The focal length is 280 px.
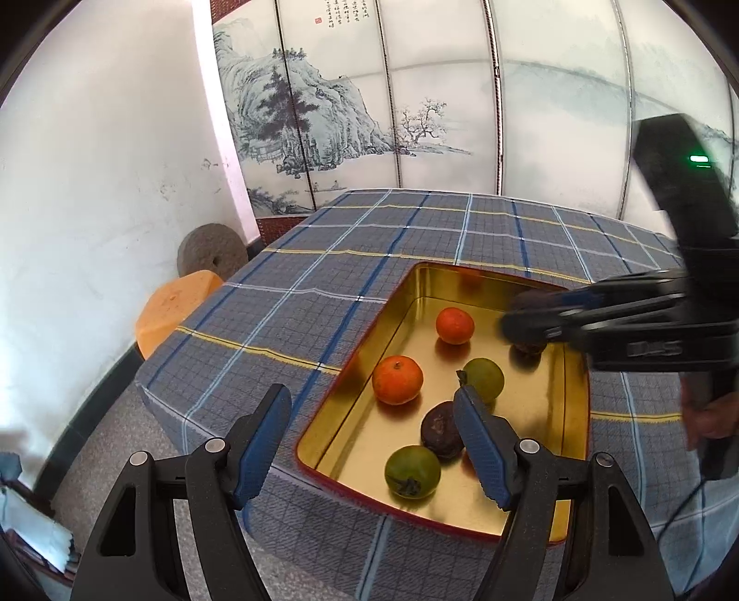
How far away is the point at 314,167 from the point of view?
4.280ft

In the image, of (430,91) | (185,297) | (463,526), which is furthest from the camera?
(430,91)

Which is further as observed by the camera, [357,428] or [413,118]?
[413,118]

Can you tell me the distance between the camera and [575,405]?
0.548 feet

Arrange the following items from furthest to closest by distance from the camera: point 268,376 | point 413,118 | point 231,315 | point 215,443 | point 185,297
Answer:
1. point 413,118
2. point 185,297
3. point 231,315
4. point 268,376
5. point 215,443

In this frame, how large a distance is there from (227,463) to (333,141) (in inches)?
55.79

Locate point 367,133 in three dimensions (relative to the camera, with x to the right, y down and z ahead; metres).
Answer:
(-0.013, -0.810, 1.101)

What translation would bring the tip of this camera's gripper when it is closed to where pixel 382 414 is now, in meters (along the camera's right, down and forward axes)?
(0.010, 0.048, 0.091)

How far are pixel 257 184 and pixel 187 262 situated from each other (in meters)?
0.62

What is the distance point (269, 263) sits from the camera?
45.4 centimetres

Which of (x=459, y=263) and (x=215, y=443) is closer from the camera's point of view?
(x=215, y=443)

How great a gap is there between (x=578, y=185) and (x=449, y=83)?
0.58 meters

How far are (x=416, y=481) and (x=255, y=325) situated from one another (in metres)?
0.27

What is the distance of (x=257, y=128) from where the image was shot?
48.37 inches

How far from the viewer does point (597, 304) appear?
0.444 ft

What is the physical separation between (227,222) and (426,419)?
5.975 feet

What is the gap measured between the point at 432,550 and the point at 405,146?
1.27 meters

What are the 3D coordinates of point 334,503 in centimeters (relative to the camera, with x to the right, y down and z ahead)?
(-2.6, 13.4, 16.7)

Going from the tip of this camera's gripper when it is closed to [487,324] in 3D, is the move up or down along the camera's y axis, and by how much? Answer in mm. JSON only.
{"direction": "up", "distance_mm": 22}

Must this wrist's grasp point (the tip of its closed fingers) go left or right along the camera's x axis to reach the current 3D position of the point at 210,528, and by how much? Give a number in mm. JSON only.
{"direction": "left", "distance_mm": 35}

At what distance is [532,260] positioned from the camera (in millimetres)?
371

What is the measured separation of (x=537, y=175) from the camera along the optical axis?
30.57 inches

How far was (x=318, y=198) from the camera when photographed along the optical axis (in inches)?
55.95

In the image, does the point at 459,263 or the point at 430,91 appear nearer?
the point at 459,263

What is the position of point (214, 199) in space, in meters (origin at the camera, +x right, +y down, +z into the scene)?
(-0.955, -0.694, 1.446)

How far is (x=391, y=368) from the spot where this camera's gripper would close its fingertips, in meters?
0.09

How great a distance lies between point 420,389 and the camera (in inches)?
9.25
